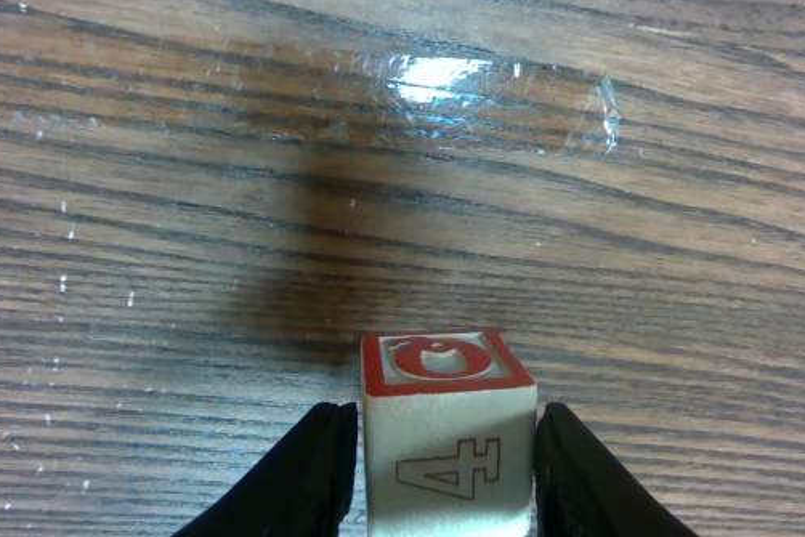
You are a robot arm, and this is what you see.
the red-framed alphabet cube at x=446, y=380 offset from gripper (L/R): Right by 0.4 cm.
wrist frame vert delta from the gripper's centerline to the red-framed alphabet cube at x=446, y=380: Up by 1.6 cm.
